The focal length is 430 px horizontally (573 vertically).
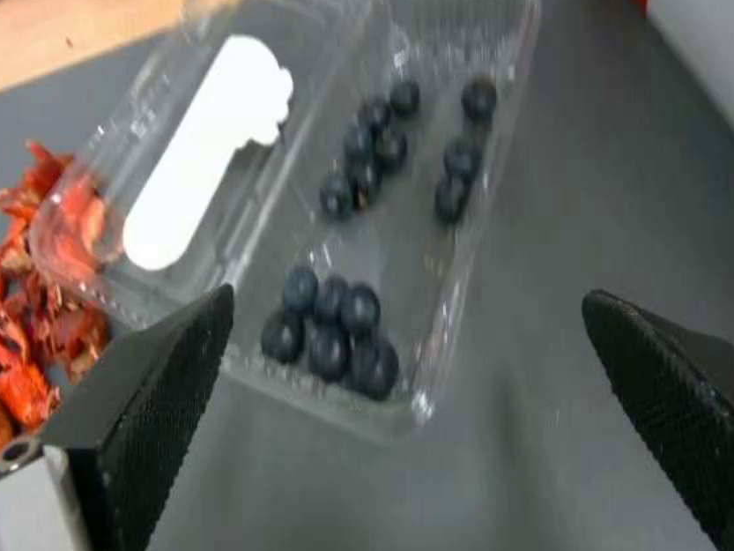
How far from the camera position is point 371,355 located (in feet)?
0.59

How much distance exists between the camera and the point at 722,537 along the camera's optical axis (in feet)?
0.25

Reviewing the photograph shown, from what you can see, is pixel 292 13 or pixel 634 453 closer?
pixel 634 453

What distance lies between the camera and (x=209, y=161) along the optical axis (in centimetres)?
24.5

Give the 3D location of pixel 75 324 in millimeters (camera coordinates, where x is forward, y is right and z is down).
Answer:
(226, -154, 20)

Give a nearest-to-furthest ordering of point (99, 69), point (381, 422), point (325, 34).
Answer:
point (381, 422), point (325, 34), point (99, 69)

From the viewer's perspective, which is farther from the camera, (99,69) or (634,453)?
(99,69)

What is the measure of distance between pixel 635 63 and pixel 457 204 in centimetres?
11.8

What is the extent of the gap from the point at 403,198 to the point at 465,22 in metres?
0.12

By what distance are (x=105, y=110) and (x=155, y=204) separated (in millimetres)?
175

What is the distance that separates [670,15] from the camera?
209 mm

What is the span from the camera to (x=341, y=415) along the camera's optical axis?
18.5 cm

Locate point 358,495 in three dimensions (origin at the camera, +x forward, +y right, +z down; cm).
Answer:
(17.2, -0.3, 6.7)

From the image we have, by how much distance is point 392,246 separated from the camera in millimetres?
223

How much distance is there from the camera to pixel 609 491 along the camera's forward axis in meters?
0.15

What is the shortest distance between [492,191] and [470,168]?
1.5 centimetres

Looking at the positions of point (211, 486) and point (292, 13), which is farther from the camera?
point (292, 13)

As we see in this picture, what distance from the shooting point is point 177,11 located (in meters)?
0.40

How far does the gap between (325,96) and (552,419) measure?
207 mm

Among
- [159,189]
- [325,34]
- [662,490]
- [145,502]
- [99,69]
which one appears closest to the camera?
[145,502]

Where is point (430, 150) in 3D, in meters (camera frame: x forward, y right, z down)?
(0.245, 0.036, -0.053)

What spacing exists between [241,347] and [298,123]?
12.4cm

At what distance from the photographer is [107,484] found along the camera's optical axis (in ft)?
0.23
